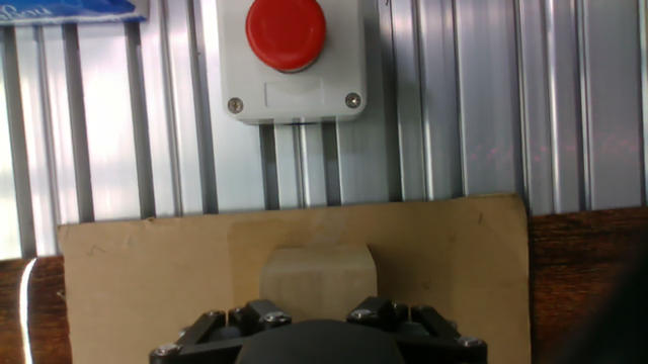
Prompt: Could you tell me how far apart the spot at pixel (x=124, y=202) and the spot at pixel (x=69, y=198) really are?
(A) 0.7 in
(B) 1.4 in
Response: (B)

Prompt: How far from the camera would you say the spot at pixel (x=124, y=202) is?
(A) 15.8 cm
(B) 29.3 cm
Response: (B)

